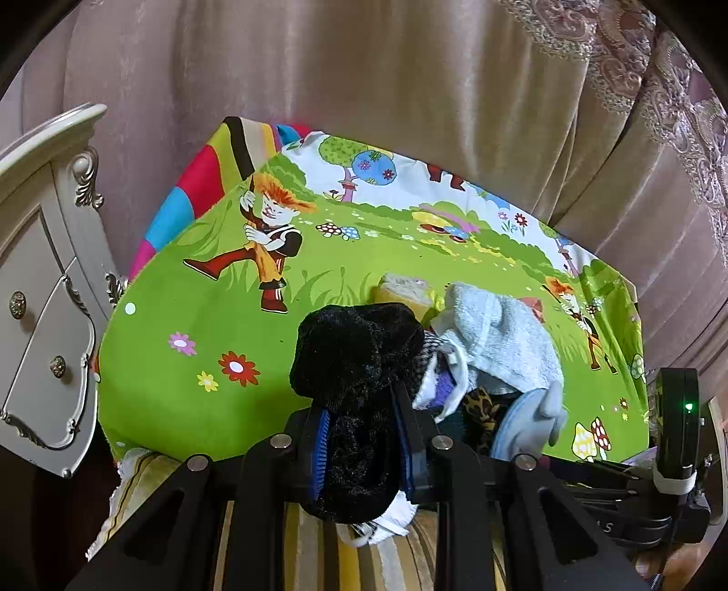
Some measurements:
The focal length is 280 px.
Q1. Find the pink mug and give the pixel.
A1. I don't see any pink mug in this image.

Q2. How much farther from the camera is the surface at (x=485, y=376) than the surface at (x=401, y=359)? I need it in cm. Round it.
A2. In this image, the surface at (x=485, y=376) is behind the surface at (x=401, y=359) by roughly 11 centimeters.

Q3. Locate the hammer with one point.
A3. No hammer in view, so I can't say.

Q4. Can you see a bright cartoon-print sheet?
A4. Yes

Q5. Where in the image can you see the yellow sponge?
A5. (x=405, y=291)

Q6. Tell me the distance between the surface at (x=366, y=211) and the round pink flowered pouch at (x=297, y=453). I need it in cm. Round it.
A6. I'd need a view that shows the round pink flowered pouch, and this one doesn't.

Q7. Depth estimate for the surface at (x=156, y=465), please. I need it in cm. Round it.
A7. The surface at (x=156, y=465) has a depth from the camera of 15 centimeters.

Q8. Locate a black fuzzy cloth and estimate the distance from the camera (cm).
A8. (x=360, y=359), 10 centimeters

